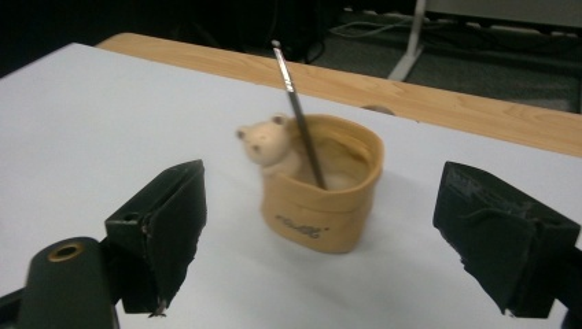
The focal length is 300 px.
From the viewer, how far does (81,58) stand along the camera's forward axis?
1.598 feet

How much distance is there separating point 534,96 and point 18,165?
5.683ft

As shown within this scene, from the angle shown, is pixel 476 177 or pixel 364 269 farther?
pixel 364 269

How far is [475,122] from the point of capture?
1.086ft

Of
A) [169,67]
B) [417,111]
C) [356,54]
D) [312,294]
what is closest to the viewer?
[312,294]

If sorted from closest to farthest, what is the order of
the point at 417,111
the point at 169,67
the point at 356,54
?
the point at 417,111 < the point at 169,67 < the point at 356,54

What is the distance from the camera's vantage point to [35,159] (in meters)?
0.323

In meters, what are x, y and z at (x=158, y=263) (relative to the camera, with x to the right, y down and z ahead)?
(-0.030, 0.022, 0.067)

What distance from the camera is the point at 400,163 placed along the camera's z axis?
27.3cm

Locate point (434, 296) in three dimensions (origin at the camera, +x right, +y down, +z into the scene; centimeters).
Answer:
(9.5, 8.6, 19.3)

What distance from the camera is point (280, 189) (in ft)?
0.595

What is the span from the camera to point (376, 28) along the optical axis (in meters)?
1.886

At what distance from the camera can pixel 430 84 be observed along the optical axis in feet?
4.732

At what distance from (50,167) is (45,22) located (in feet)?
3.491

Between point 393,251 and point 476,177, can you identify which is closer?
point 476,177

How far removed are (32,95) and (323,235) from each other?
467 millimetres

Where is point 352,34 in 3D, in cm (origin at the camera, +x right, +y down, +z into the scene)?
(39.2, -82.2, 186.9)

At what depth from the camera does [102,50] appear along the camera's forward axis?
0.504m

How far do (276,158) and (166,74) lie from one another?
0.333 m

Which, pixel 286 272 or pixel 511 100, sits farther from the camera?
pixel 511 100

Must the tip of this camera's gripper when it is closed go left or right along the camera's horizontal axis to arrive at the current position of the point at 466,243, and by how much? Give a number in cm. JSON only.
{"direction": "right", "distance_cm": 4.0}

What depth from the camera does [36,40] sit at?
3.346 feet

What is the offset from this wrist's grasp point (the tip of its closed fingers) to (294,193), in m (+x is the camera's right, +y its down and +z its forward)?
(-0.006, 0.009, 0.064)

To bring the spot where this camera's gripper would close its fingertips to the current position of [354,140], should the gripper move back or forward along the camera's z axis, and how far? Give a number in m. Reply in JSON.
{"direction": "forward", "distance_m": 0.094}

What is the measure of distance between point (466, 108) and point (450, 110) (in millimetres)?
18

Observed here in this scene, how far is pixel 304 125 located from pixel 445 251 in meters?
0.136

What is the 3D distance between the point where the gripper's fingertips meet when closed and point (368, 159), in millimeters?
100
